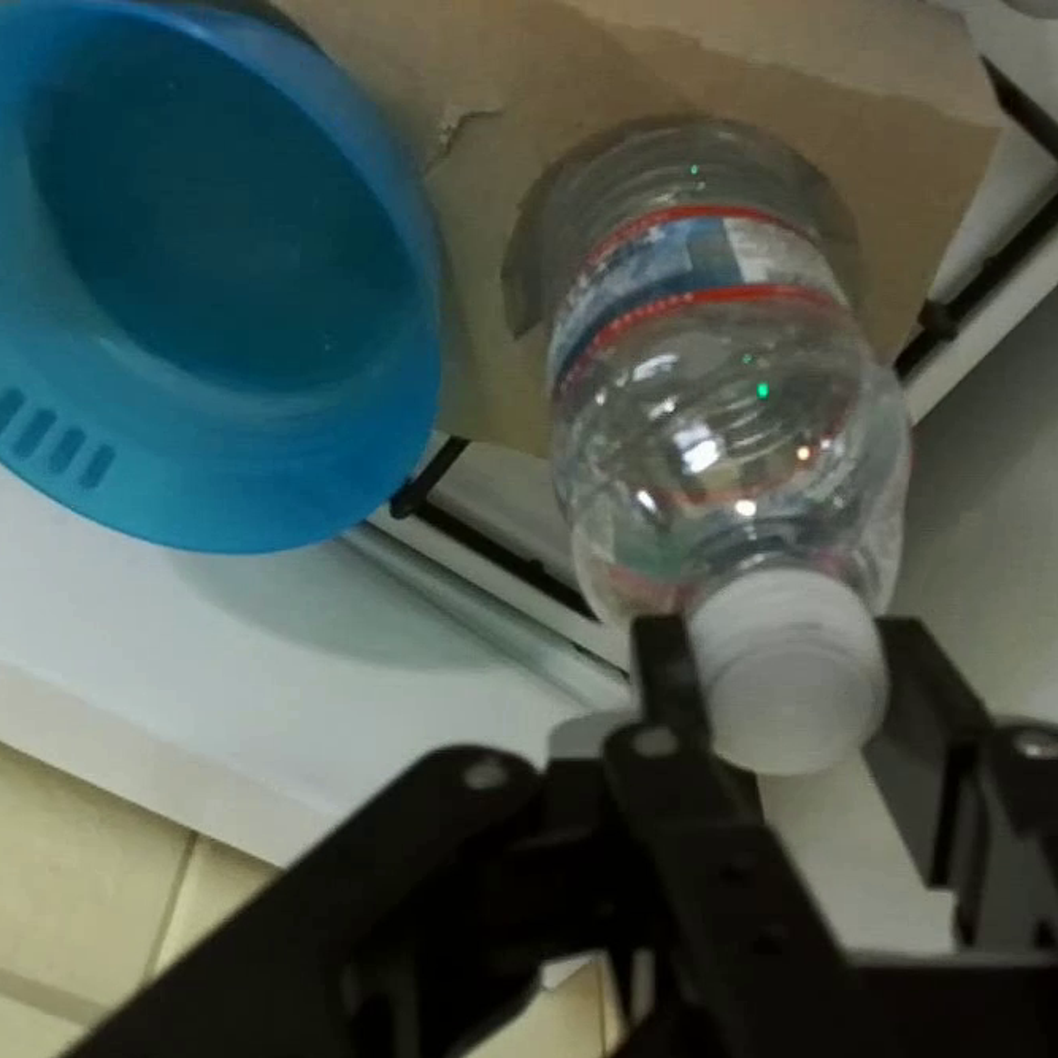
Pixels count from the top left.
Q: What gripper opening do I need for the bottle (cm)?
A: 6.1
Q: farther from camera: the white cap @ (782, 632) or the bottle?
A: bottle
